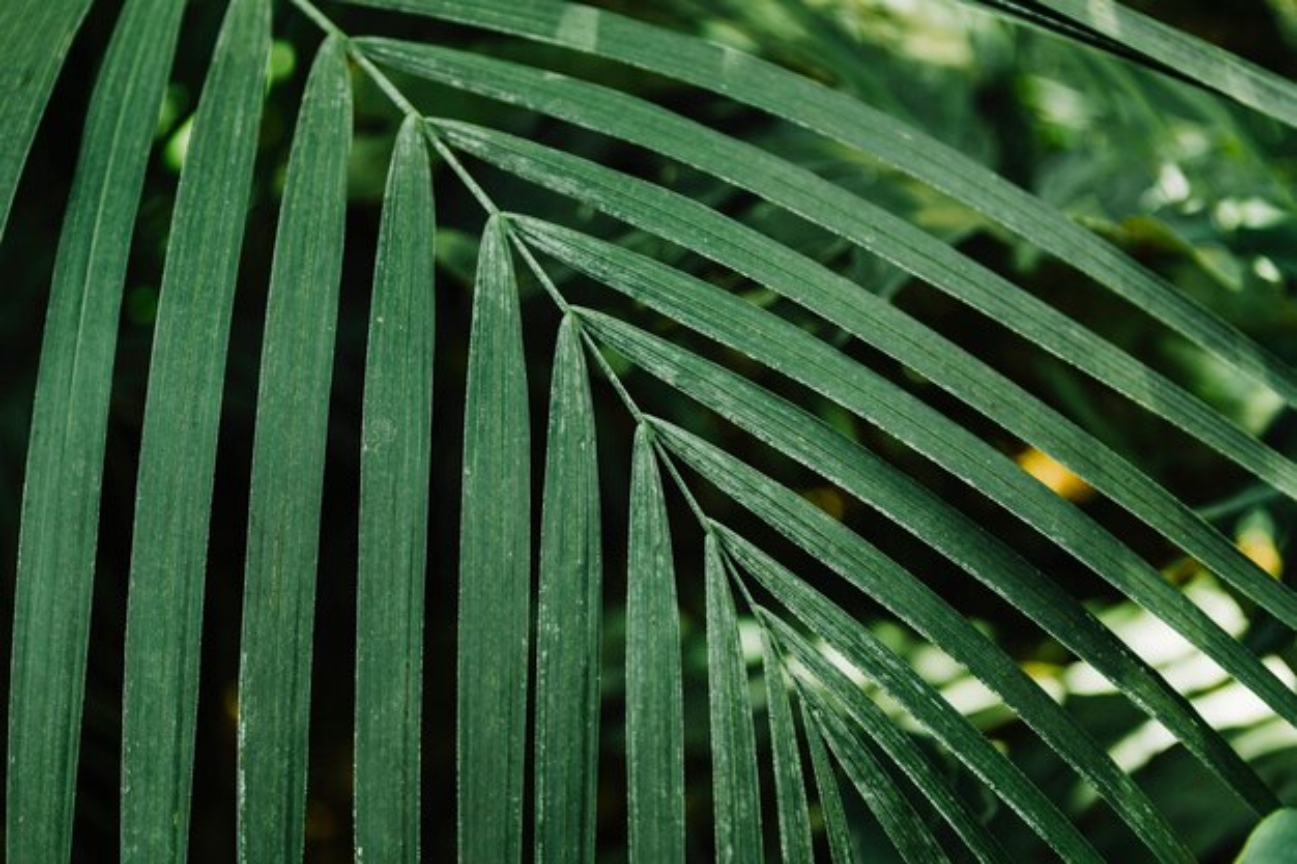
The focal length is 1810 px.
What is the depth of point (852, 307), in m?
0.729
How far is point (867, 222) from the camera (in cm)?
74.2
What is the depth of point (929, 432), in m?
0.715
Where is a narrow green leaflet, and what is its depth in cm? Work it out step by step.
Location: (933, 533)
Endpoints: (585, 315), (1275, 800)
Size in the image = √((1275 - 585)² + (800 - 315)²) = 843 px
Physical size ≈ 33.0 cm
Depth = focal length · physical size / size in the image = 1810 · 33.0 / 843 = 70.9 cm
